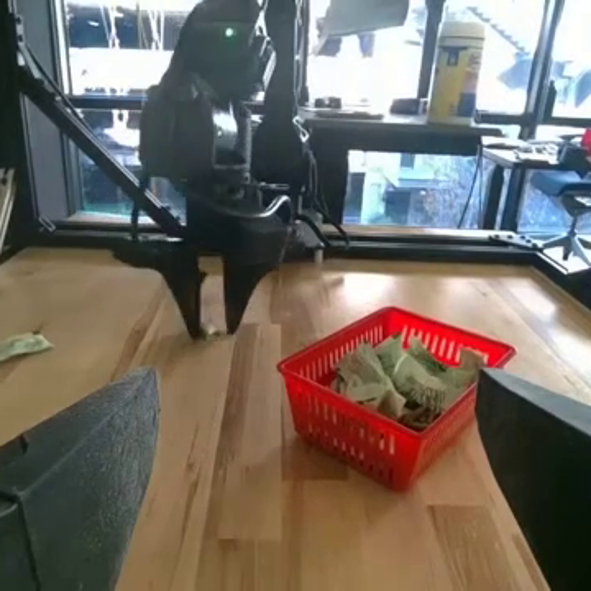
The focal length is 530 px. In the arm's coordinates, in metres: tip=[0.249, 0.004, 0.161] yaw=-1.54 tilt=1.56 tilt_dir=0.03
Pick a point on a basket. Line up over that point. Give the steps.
Basket: at (388, 450)
Going straight down, the gripper lands: below the picture
Gap right in the picture: about 0.060 m
Gap up in the picture: about 0.168 m
Picture right, in the arm's axes = (cos(yaw), sin(yaw)) = (cos(-1.54), sin(-1.54)) = (0.031, -1.000)
Picture up, in the arm's axes = (-sin(yaw), cos(yaw)) = (1.000, 0.031)
Move = gap right * picture right + gap up * picture up = 0.060 * (0.031, -1.000) + 0.168 * (1.000, 0.031) = (0.170, -0.055) m
Goal = tip + move = (0.249, 0.004) + (0.170, -0.055) = (0.419, -0.051) m
Distance to move = sqrt(0.170^2 + (-0.055)^2) = 0.179 m
Lined up before the move (within 0.02 m)? 0.179 >= 0.02, so no
